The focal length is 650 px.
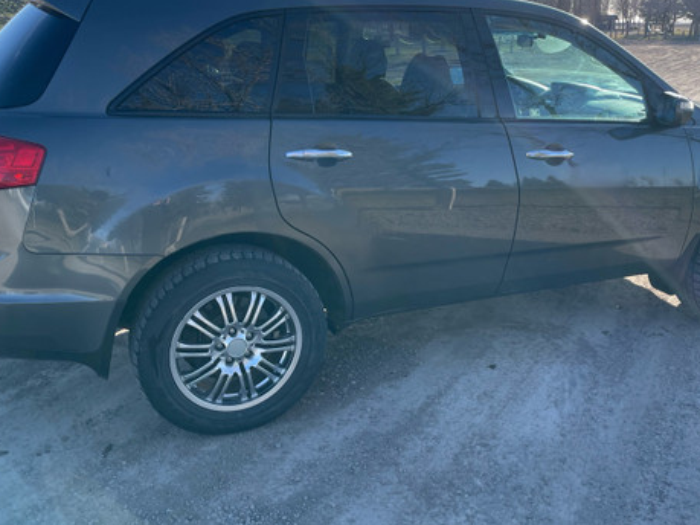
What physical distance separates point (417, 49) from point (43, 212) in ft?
6.04

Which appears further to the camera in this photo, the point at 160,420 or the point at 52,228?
the point at 160,420

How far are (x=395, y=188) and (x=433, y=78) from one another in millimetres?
624

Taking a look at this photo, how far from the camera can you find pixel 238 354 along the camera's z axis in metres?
3.00

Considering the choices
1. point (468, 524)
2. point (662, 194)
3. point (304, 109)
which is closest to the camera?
point (468, 524)

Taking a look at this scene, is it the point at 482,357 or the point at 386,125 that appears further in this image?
the point at 482,357

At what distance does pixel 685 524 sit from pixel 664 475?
0.90 ft

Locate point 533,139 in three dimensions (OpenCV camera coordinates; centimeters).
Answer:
(94, -63, 323)

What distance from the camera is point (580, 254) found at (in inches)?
139

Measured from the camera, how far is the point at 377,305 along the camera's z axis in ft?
10.7

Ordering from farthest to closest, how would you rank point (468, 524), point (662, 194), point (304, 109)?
1. point (662, 194)
2. point (304, 109)
3. point (468, 524)

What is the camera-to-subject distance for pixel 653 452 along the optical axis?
2.79 m

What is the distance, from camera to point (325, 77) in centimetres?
296

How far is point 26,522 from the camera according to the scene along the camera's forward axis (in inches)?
101

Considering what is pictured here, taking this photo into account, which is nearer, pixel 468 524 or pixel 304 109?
pixel 468 524

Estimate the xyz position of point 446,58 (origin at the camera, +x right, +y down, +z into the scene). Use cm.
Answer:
(49, -103, 319)

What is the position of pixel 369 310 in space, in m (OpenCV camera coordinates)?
(0.10, 0.24, 3.27)

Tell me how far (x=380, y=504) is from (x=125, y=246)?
145cm

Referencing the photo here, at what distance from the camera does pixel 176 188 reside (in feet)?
8.88

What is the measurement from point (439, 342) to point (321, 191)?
4.54 feet

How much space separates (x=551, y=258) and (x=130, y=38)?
234cm

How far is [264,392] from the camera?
122 inches

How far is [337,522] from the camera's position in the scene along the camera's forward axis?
2.52m
